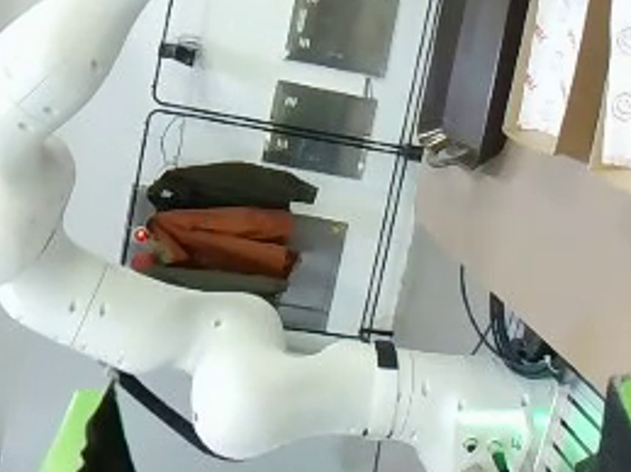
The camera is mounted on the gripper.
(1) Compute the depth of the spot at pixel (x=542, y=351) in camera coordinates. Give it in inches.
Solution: 38.4 in.
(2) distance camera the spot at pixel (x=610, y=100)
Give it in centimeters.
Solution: 56.0 cm.
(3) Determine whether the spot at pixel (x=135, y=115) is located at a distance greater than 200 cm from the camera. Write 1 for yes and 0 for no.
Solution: 1
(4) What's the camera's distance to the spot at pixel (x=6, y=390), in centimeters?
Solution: 463.2 cm.
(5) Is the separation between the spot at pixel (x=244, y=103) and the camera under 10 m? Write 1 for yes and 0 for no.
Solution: 1
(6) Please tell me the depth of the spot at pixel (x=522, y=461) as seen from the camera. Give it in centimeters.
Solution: 96.2 cm.
